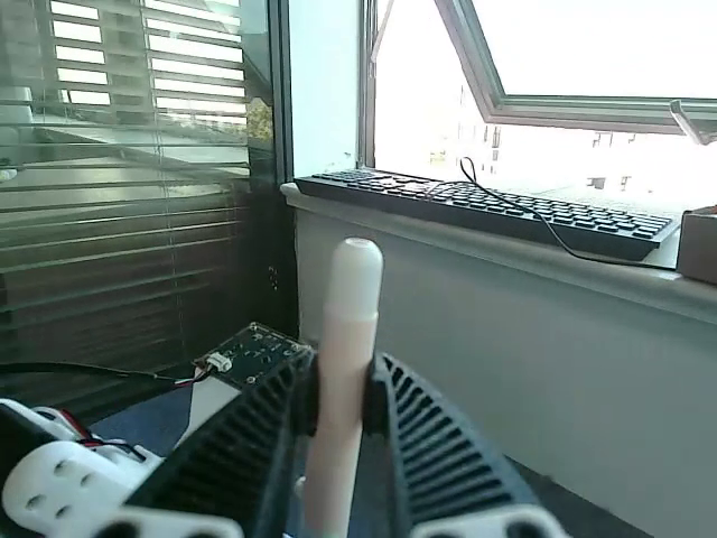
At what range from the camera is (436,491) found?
8.3 centimetres

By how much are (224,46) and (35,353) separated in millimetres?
478

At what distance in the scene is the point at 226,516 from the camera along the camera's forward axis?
77 millimetres

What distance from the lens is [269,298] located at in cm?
84.5

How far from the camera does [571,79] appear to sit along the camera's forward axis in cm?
88.5

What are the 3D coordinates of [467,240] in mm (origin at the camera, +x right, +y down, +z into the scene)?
(100, -30, 528)

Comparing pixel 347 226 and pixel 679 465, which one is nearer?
pixel 679 465

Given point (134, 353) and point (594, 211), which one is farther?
point (134, 353)

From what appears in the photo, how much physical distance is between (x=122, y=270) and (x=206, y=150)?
202 millimetres

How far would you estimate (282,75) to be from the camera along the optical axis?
74.3cm

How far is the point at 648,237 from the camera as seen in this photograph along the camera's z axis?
0.42m

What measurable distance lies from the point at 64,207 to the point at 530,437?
619mm

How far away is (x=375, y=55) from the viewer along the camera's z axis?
2.752 feet

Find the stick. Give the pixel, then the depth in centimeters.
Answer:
[350, 304], 11.4 centimeters

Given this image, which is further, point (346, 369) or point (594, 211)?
point (594, 211)

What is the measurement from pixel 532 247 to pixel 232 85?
0.50m

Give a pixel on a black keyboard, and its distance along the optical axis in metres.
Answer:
(493, 206), 0.513 metres

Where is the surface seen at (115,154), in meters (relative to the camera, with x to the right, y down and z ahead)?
(-0.328, -0.148, 0.649)

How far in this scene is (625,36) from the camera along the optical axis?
0.77 metres
